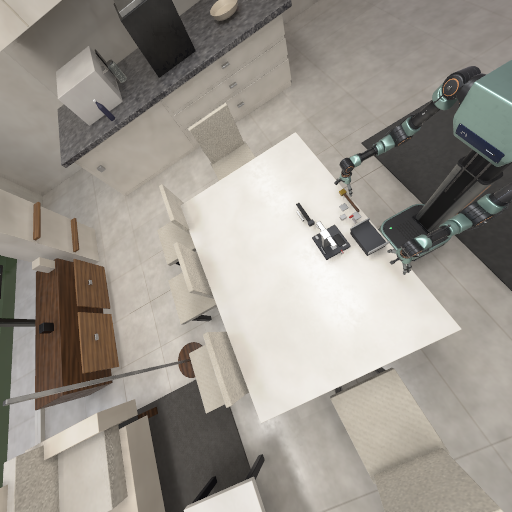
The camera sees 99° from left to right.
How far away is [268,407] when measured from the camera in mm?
1366

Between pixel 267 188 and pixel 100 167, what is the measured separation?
261.0 centimetres

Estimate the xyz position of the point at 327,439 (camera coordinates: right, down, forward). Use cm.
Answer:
(60.7, 155.7, 183.1)

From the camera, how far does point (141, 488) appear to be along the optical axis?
176.5 cm

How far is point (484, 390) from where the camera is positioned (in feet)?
5.377

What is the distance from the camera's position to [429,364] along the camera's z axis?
5.844 feet

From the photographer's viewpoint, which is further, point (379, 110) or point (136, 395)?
point (379, 110)

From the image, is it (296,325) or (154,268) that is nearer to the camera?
(296,325)

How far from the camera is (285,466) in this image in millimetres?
1861

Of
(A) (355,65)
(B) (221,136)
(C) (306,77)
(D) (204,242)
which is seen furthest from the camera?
(C) (306,77)

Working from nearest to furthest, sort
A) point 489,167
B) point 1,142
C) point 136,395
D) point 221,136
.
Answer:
point 489,167, point 221,136, point 136,395, point 1,142

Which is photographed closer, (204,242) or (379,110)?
(204,242)

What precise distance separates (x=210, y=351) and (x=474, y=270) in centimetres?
230.4

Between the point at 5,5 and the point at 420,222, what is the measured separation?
443.5 cm

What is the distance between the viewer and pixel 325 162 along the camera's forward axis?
8.725 ft

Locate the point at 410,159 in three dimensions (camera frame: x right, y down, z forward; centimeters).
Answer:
(166.8, -104.2, 233.0)

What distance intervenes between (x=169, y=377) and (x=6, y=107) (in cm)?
451.5

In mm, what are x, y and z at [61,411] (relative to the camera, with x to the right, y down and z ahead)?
(-2438, 1949, 2705)

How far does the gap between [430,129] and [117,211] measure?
440.7 centimetres

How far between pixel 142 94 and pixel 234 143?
140.4 centimetres

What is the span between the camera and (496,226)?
1.914 meters

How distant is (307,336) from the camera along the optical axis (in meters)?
1.424

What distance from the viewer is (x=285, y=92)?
3232mm
